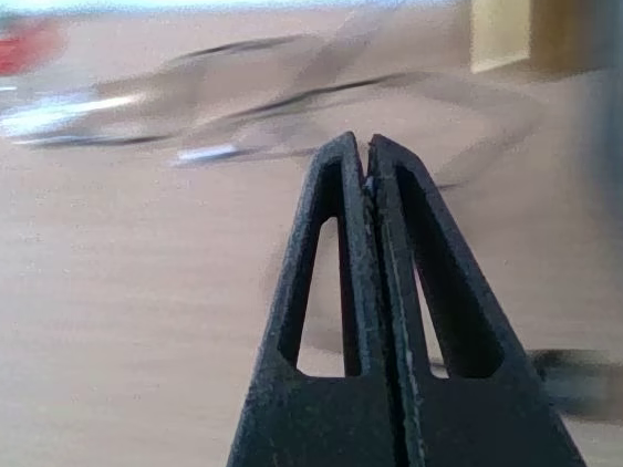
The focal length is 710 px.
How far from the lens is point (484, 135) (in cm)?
49.9

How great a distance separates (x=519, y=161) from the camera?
47.6 centimetres

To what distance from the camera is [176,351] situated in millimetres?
421

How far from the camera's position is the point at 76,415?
0.404 metres

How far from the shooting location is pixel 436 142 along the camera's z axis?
504mm

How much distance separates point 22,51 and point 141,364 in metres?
0.280

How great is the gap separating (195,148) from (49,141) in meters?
0.136

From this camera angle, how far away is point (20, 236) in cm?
51.4

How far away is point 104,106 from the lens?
607mm

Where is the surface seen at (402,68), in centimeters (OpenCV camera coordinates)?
(7.3, -13.4, 57.1)

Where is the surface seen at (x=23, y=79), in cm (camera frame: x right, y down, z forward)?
(-23.2, -12.4, 56.2)

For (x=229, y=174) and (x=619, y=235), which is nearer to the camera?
(x=619, y=235)

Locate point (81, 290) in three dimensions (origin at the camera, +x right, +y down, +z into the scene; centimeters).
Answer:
(-15.1, 3.7, 46.8)

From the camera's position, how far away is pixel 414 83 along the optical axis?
0.552m

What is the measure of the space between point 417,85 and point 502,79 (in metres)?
0.064

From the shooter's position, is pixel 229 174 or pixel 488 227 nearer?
pixel 488 227

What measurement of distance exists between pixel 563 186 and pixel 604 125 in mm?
47

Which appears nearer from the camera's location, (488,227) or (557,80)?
(488,227)

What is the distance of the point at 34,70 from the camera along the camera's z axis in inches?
22.04

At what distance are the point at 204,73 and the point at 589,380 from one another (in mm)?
406

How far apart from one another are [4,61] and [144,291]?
0.766ft
